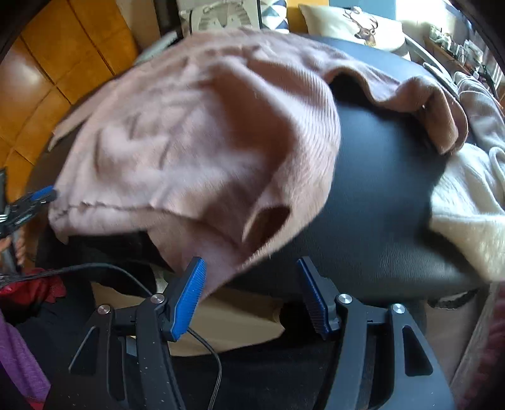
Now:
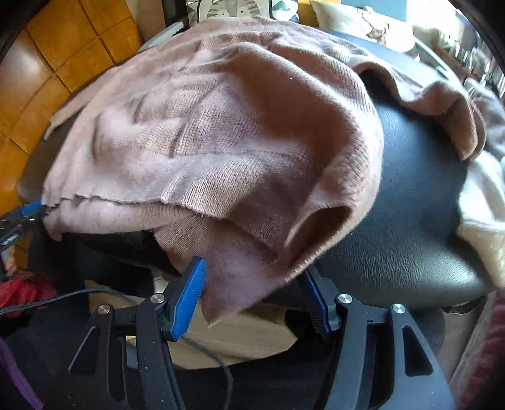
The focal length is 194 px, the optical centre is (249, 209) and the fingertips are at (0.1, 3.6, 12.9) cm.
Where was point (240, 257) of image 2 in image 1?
[212, 250]
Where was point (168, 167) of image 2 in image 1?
[157, 178]
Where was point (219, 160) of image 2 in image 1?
[195, 170]
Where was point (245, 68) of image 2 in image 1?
[223, 85]
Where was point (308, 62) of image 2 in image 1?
[278, 76]
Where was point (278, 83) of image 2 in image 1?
[247, 99]
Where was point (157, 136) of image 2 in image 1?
[148, 151]
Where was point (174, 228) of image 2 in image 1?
[163, 228]
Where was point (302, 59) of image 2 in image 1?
[272, 73]
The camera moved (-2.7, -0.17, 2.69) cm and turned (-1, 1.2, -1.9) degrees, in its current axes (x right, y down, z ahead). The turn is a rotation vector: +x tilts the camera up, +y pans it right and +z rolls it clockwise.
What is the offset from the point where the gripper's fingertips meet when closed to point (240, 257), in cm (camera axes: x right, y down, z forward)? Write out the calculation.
Match in image 1: (212, 250)
Lens distortion: small
Corrected for the turn = (212, 250) rotated by (1, -1.2, 1.9) degrees = (207, 245)
Disparity in x = 207 - 240 = -33 px
Pixels from centre = 207 - 249 = -42 px
Depth = (focal length * move right - pixels from centre * move ahead) / disparity = (194 * (-2.7) - (-42) * 2.69) / (-33) = (-523.8 - (-112.98)) / (-33) = -410.82 / (-33) = 12.4 cm
Right of the camera = (x - centre x) * depth / focal length = (240 - 249) * 12.4 / 194 = -0.6 cm
Down from the camera = (y - centre y) * depth / focal length = (257 - 209) * 12.4 / 194 = 3.1 cm
Offset = (right, down, depth) - fingertips = (-0.6, 3.1, 12.4) - (0.1, 3.6, 12.9) = (-0.7, -0.5, -0.5) cm
Between the fingers? yes
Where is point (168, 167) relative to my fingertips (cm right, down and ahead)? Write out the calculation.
Match in image 1: (157, 178)
Lens distortion: too large to triangulate
Estimated depth ≈ 14.4 cm
Right of the camera ≈ -6.6 cm
Down from the camera ≈ -3.4 cm
Offset = (right, down, depth) - fingertips = (-6.6, -3.4, 14.4) - (0.1, 3.6, 12.9) = (-6.7, -7.0, 1.5) cm
Between the fingers? no
